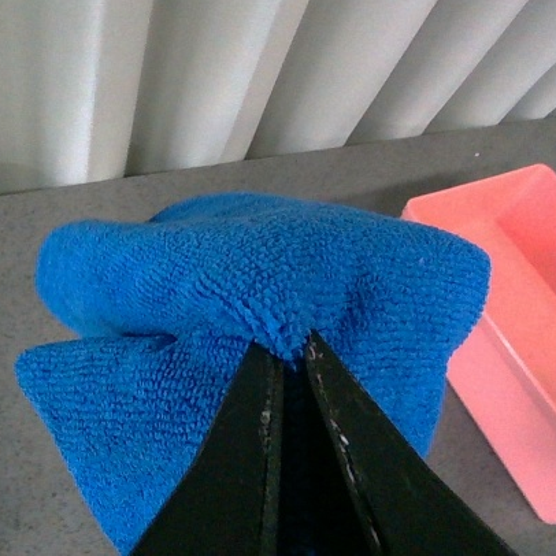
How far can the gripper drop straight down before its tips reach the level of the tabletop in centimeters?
37.8
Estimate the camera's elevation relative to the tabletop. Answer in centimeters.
46.5
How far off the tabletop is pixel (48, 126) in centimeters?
6.7
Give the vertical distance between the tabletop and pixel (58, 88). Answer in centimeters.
12.3
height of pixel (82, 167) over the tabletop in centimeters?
2.9
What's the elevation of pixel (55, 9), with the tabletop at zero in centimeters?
20.3
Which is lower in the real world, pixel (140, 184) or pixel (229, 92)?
pixel (140, 184)
